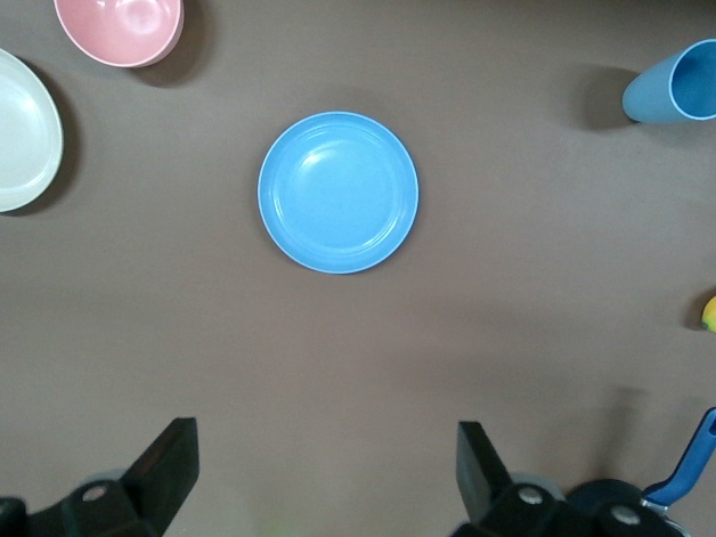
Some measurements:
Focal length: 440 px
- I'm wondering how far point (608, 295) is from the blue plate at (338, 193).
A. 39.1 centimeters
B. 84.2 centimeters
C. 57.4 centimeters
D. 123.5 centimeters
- A
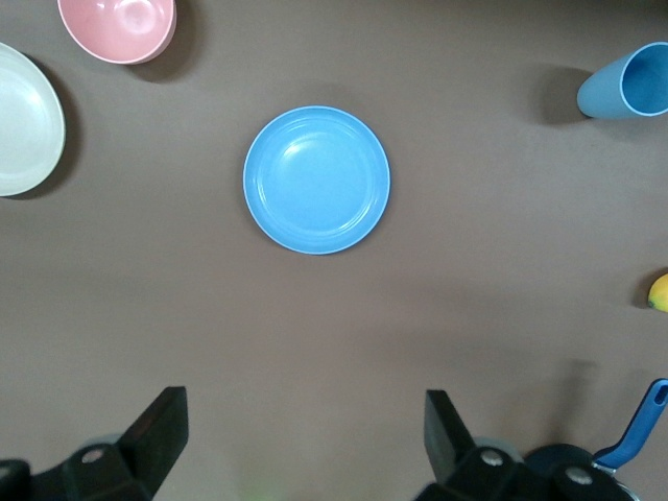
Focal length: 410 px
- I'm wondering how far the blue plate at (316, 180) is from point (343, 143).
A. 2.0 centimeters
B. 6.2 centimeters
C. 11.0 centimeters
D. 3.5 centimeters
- B
